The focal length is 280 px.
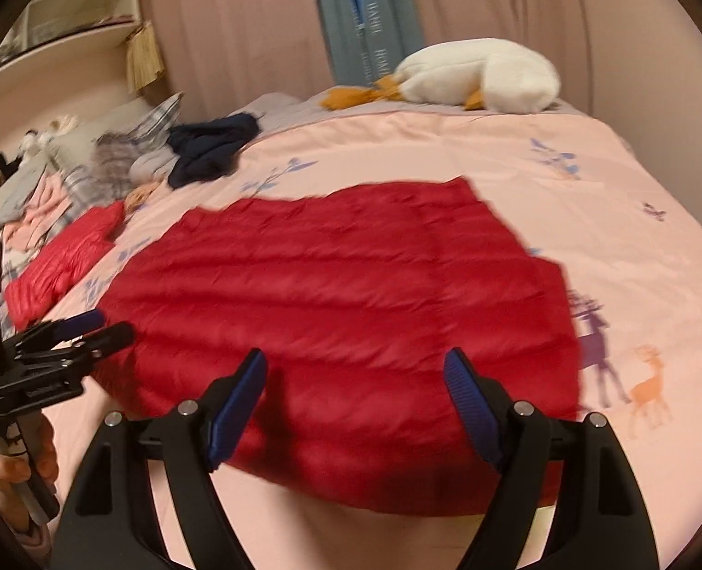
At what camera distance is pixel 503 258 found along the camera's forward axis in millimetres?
161

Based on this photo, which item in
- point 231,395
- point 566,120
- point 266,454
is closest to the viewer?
point 231,395

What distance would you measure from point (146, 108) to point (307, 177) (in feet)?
5.09

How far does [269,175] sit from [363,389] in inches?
22.99

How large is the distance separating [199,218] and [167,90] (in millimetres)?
1678

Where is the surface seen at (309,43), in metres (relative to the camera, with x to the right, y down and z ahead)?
(-0.209, -1.160, 0.989)

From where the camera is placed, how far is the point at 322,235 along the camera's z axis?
0.608ft

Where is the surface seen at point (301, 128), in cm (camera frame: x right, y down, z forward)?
(-12.7, -39.9, 64.1)

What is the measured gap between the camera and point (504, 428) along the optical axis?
0.07 m

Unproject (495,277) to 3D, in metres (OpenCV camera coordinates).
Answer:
(0.084, -0.004, 0.149)

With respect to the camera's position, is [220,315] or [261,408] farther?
[220,315]

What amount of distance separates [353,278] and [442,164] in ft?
1.30

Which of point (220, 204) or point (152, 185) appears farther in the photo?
point (152, 185)

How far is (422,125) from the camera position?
0.56m

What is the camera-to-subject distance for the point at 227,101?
1.25 metres

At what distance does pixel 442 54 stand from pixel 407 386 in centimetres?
84.4

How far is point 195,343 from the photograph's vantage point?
14.8 centimetres

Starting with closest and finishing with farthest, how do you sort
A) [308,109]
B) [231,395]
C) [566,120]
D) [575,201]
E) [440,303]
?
[231,395]
[440,303]
[575,201]
[566,120]
[308,109]

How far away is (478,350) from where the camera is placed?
0.413 ft

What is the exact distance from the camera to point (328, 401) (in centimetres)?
12.2

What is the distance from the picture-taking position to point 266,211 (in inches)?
10.11

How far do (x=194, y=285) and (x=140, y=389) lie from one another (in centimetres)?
8.8

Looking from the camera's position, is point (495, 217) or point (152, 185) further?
point (152, 185)
